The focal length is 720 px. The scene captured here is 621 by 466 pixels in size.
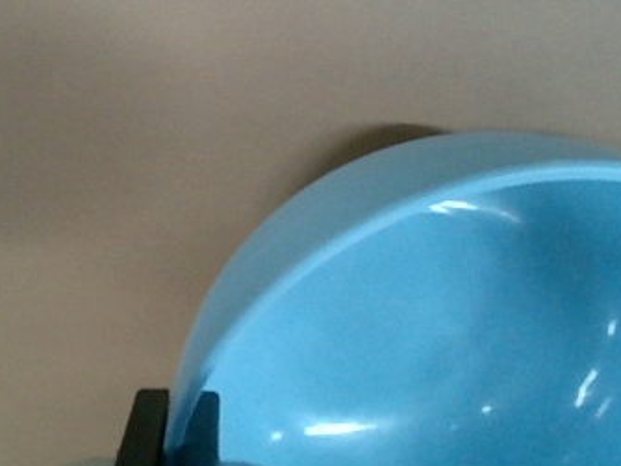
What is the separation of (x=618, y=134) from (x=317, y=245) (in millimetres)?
398

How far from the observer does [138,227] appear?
0.411m

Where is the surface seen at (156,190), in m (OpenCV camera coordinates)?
(-0.088, -0.024, 0.402)

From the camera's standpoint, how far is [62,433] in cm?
47.4

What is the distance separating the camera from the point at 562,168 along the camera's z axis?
0.396 feet

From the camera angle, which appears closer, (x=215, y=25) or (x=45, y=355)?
(x=215, y=25)

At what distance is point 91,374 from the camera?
17.94 inches

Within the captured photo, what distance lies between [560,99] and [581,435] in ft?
0.955

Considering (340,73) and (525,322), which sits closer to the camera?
(525,322)

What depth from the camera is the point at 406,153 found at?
14.0 centimetres

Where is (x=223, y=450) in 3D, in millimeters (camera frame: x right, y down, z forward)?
(-22, 53, 178)

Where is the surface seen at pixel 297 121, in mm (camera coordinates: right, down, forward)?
(-8, -63, 404)

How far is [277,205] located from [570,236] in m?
0.257

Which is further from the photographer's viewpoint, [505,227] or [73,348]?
[73,348]

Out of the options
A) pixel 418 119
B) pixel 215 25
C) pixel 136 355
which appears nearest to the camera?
pixel 215 25

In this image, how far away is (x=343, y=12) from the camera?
37.9 cm

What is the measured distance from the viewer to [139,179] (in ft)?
1.297

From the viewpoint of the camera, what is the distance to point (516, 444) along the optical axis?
7.86 inches

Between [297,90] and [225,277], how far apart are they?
266 millimetres

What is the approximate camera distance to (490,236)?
190mm

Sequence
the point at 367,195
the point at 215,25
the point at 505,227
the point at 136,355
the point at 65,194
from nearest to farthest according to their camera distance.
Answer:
the point at 367,195
the point at 505,227
the point at 215,25
the point at 65,194
the point at 136,355

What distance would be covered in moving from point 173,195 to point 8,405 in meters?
0.182

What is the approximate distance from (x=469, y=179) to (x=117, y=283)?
0.340m
